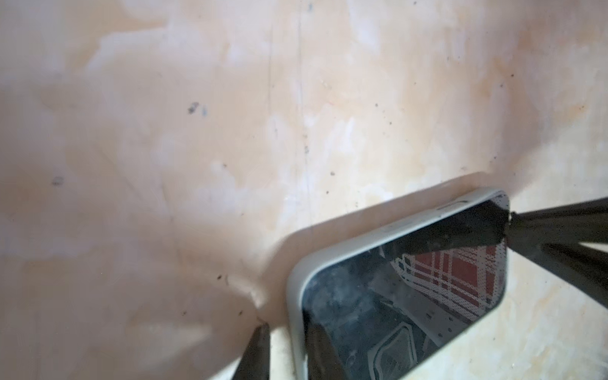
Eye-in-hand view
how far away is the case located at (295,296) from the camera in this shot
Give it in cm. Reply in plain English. The depth of the case located at (295,296) is 9.5 cm.
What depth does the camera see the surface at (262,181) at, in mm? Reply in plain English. In camera coordinates, the surface at (262,181) has a depth of 94 mm.
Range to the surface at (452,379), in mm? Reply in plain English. The distance between the lens and the surface at (452,379) is 169 mm.
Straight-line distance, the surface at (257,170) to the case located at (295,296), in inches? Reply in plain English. The distance of the surface at (257,170) from the case located at (295,296) is about 1.8 in.
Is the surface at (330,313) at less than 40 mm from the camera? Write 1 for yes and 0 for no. 0
